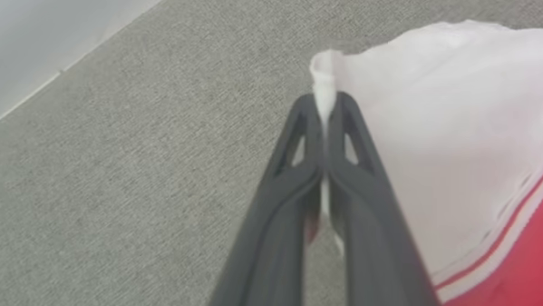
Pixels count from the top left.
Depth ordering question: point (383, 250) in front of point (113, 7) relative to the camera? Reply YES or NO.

YES

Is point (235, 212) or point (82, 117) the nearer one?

point (235, 212)

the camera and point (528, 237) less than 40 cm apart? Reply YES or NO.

YES

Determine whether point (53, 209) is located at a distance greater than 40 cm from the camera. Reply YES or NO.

NO

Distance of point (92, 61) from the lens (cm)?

about 31.3 cm

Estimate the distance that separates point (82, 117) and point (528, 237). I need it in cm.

about 26.3 cm

